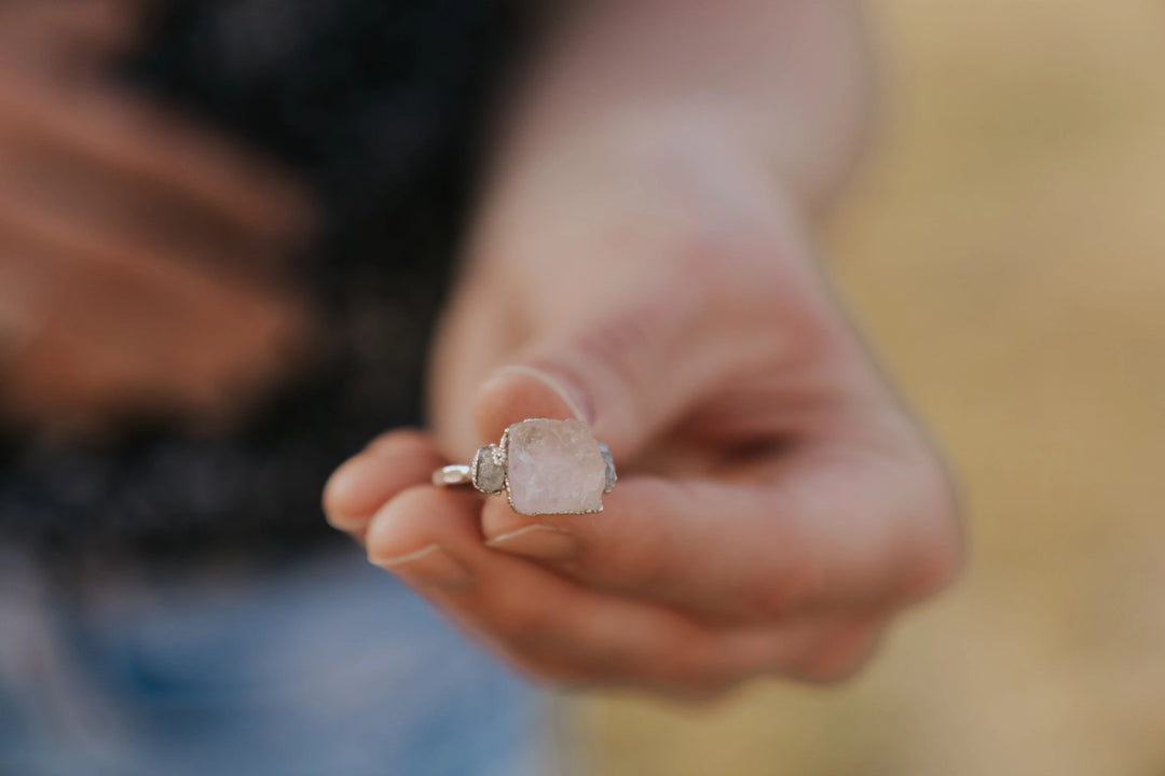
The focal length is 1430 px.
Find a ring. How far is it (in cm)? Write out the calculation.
Pixel: (540, 469)
Edges: (438, 469), (613, 469)
Size in the image = 613 - 438 = 175 px
Actual size ~ 2.0 cm
Distance = focal length * actual size / size in the image = 1430 * 2.0 / 175 = 16.3 cm
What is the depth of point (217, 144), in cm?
23.7
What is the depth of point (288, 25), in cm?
23.1
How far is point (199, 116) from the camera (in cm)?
23.5
